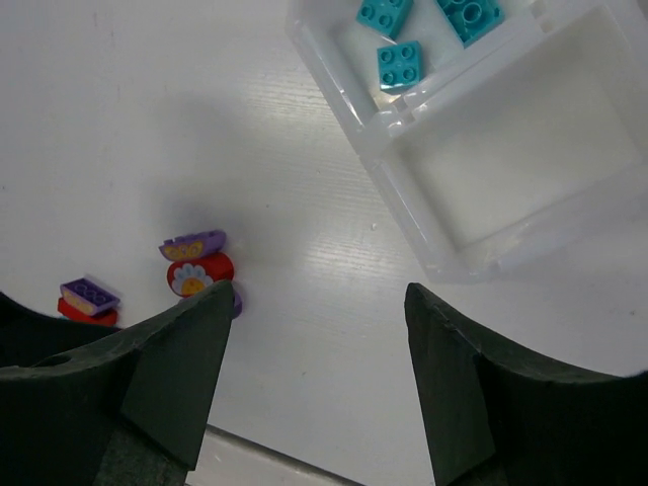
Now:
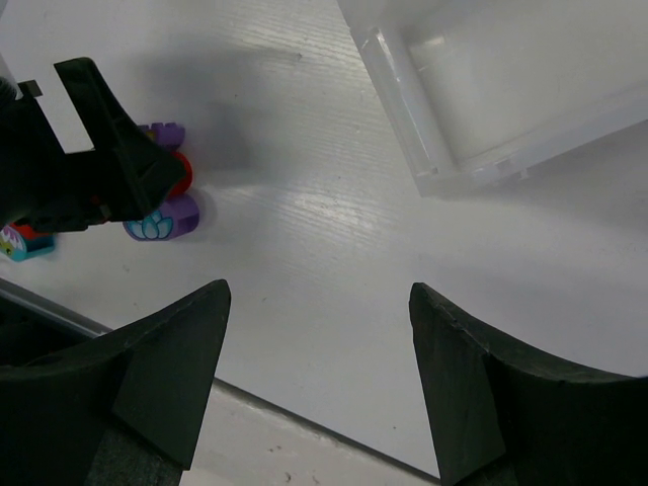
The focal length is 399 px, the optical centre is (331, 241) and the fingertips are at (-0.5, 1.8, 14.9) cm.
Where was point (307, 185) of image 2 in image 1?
[331, 273]
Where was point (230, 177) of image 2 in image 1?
[265, 269]
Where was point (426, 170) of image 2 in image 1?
[434, 264]
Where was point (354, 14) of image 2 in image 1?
[365, 148]
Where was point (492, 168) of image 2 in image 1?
[487, 258]
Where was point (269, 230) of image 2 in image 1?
[302, 312]
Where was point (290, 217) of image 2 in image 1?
[319, 300]
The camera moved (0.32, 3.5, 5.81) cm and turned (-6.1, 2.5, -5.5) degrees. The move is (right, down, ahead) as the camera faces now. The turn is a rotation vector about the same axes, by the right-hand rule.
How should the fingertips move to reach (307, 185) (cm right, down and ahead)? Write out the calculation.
In image 1: (331, 273)
Lens distortion: small
Corrected for the turn = (331, 273) rotated by (6.1, -2.5, 5.5) degrees = (313, 230)
Disparity in y = 230 - 185 = 45 px
Pixels from centre = 230 - 241 = -11 px
Depth = (focal length · move down - pixels from centre · move ahead) / disparity = (399 · 3.5 - (-11) · 5.81) / 45 = (1396.5 - (-63.91)) / 45 = 1460.41 / 45 = 32.5 cm
Right of the camera = (x - centre x) · depth / focal length = (307 - 331) · 32.5 / 399 = -2.0 cm
Down from the camera = (y - centre y) · depth / focal length = (185 - 241) · 32.5 / 399 = -4.6 cm
Offset = (right, down, depth) - fingertips = (-2.0, -4.6, 32.5) - (-0.5, 1.8, 14.9) = (-1.5, -6.4, 17.6) cm
Between the fingers? no
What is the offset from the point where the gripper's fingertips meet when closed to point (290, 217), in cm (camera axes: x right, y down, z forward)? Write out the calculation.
In image 1: (319, 300)
Lens distortion: small
Corrected for the turn = (319, 300) rotated by (6.1, -2.5, 5.5) degrees = (298, 255)
Disparity in y = 255 - 217 = 38 px
Pixels from centre = 255 - 241 = 14 px
Depth = (focal length · move down - pixels from centre · move ahead) / disparity = (399 · 3.5 - 14 · 5.81) / 38 = (1396.5 - 81.34) / 38 = 1315.16 / 38 = 34.6 cm
Right of the camera = (x - centre x) · depth / focal length = (290 - 331) · 34.6 / 399 = -3.6 cm
Down from the camera = (y - centre y) · depth / focal length = (217 - 241) · 34.6 / 399 = -2.1 cm
Offset = (right, down, depth) - fingertips = (-3.6, -2.1, 34.6) - (-0.5, 1.8, 14.9) = (-3.1, -3.9, 19.7) cm
Between the fingers? no
